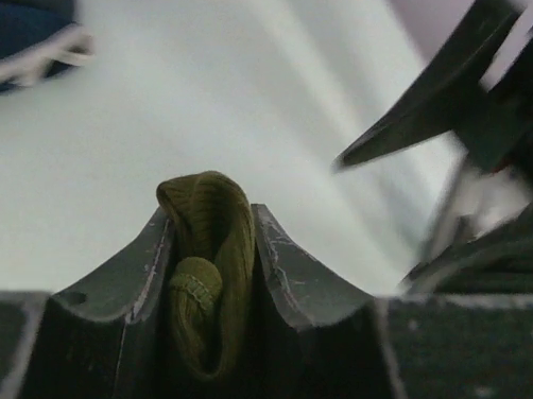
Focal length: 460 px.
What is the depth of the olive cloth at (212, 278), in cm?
10.9
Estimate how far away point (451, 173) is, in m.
0.630
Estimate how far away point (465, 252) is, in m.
0.219
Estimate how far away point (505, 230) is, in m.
0.209
